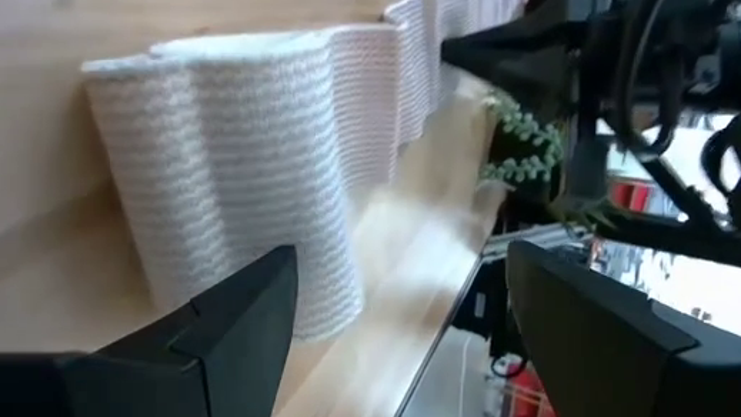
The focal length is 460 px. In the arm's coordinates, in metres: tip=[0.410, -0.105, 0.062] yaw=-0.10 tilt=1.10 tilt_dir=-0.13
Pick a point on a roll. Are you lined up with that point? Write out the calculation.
Roll: pixel (247, 173)
Where the gripper would land if lowered vertically: (316, 241)
Error right in the image: about -0.009 m
Error up in the image: about 0.020 m
Image right, in the arm's axes = (cos(yaw), sin(yaw)) = (cos(-0.10), sin(-0.10)) = (0.995, -0.100)
Image up, in the arm's axes = (-sin(yaw), cos(yaw)) = (0.100, 0.995)
Move = error right * image right + error up * image up = -0.009 * (0.995, -0.100) + 0.020 * (0.100, 0.995) = (-0.007, 0.021) m
New position = tip + move = (0.410, -0.105) + (-0.007, 0.021) = (0.403, -0.084) m
Length of the move = sqrt((-0.007)^2 + 0.021^2) = 0.022 m
Lined up (within 0.02 m)? 0.022 >= 0.02, so no
